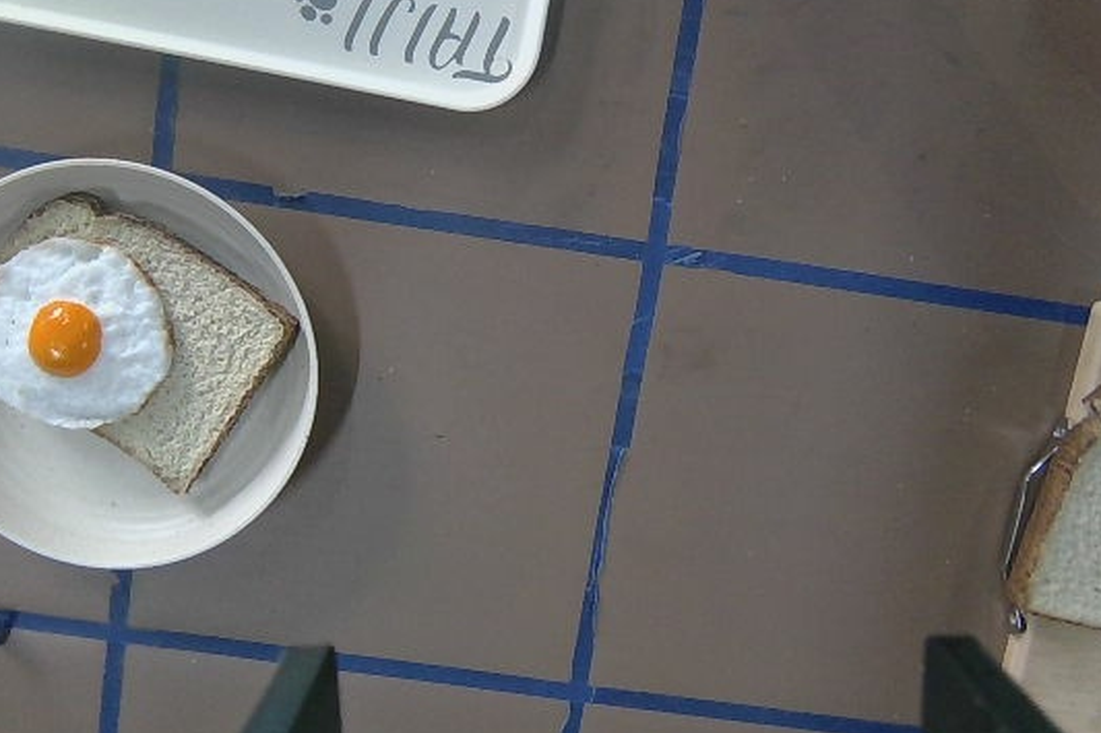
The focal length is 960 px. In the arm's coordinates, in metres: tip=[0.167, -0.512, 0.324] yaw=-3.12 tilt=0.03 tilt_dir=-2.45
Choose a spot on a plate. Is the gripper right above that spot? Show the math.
Plate: pixel (56, 490)
Where the gripper would land: (563, 371)
Gap right in the image: about -0.256 m
Gap up in the image: about -0.053 m
Image right, in the arm's axes = (cos(yaw), sin(yaw)) = (cos(-3.12), sin(-3.12)) = (-1.000, -0.022)
Image up, in the arm's axes = (-sin(yaw), cos(yaw)) = (0.022, -1.000)
Move = gap right * image right + gap up * image up = -0.256 * (-1.000, -0.022) + (-0.053) * (0.022, -1.000) = (0.255, 0.059) m
Target = tip + move = (0.167, -0.512) + (0.255, 0.059) = (0.422, -0.453) m
Length of the move = sqrt(0.255^2 + 0.059^2) = 0.262 m
Lined up (within 0.02 m)? 0.262 >= 0.02, so no
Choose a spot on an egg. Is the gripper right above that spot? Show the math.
Egg: pixel (69, 337)
Where the gripper would land: (563, 371)
Gap right in the image: about -0.228 m
Gap up in the image: about 0.027 m
Image right, in the arm's axes = (cos(yaw), sin(yaw)) = (cos(-3.12), sin(-3.12)) = (-1.000, -0.022)
Image up, in the arm's axes = (-sin(yaw), cos(yaw)) = (0.022, -1.000)
Move = gap right * image right + gap up * image up = -0.228 * (-1.000, -0.022) + 0.027 * (0.022, -1.000) = (0.229, -0.022) m
Target = tip + move = (0.167, -0.512) + (0.229, -0.022) = (0.396, -0.534) m
Length of the move = sqrt(0.229^2 + (-0.022)^2) = 0.230 m
Lined up (within 0.02 m)? 0.230 >= 0.02, so no
